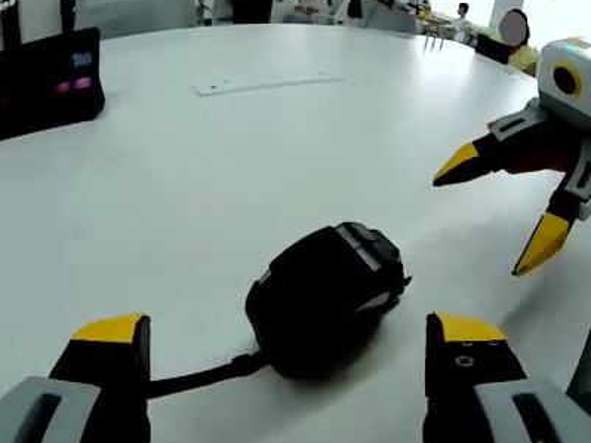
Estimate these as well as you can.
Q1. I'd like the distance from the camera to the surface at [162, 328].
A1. Looks like 195 mm.

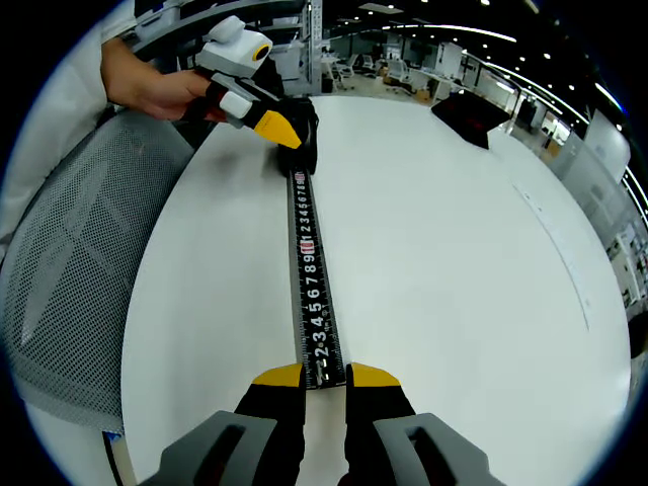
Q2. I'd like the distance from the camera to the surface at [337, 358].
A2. Looks like 113 mm.

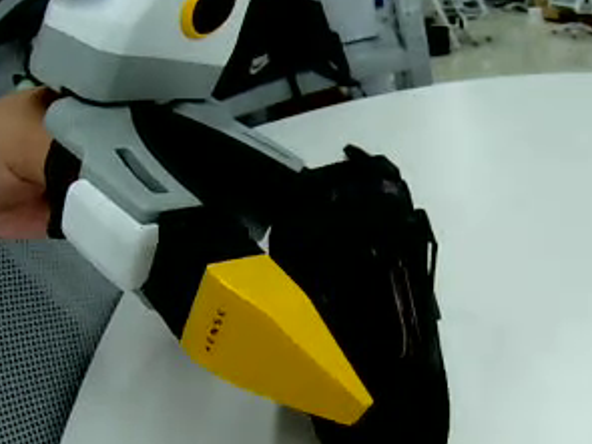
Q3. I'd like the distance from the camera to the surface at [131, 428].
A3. Looks like 186 mm.

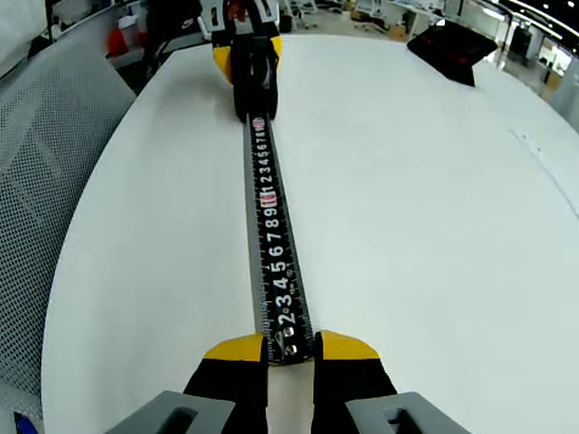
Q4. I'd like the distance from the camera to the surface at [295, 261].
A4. Looks like 148 mm.

